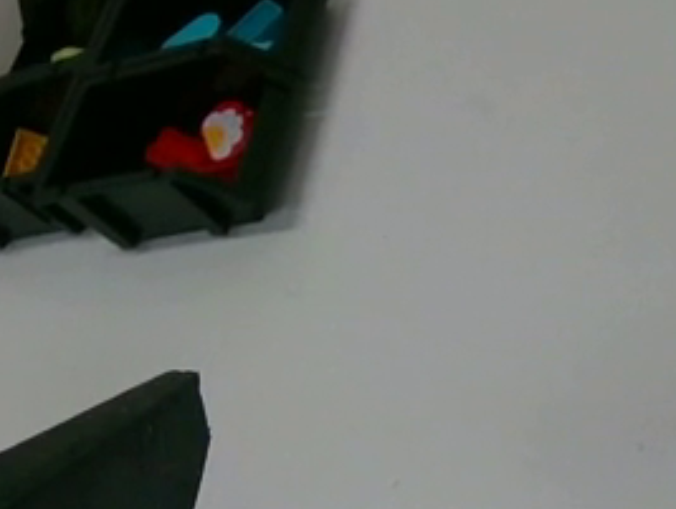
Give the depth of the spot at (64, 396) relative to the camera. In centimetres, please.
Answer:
77.4
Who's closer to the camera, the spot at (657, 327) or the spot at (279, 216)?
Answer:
spot at (657, 327)
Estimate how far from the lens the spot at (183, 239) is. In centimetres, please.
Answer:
79.5
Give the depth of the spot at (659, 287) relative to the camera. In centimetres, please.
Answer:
54.0
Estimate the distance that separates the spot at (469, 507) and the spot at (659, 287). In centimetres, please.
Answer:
16.2
